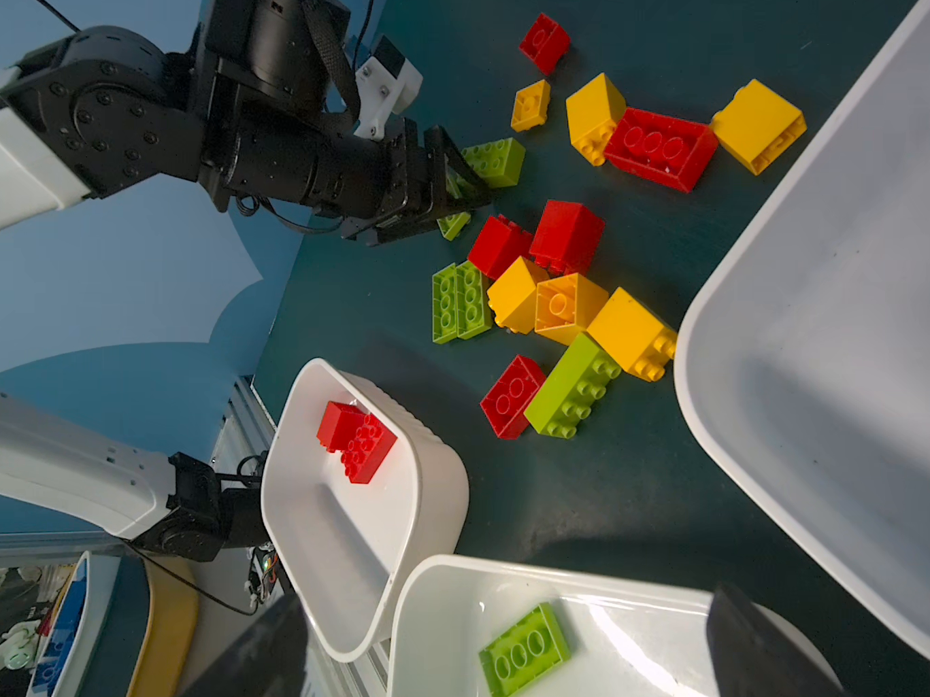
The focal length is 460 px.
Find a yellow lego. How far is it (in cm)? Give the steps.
Position in the image: (758, 123)
Opposite edges: (731, 100), (784, 150)
Span in the image = √((784 - 731)² + (150 - 100)²) = 73 px
True span ≈ 4.0 cm
Distance from the camera = focal length × true span / span in the image = 460 × 4.0 / 73 = 25.2 cm
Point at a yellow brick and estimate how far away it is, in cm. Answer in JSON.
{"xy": [595, 106], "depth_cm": 31.5}
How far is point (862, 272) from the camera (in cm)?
21.5
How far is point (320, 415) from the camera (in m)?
0.49
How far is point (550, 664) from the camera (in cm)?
27.0
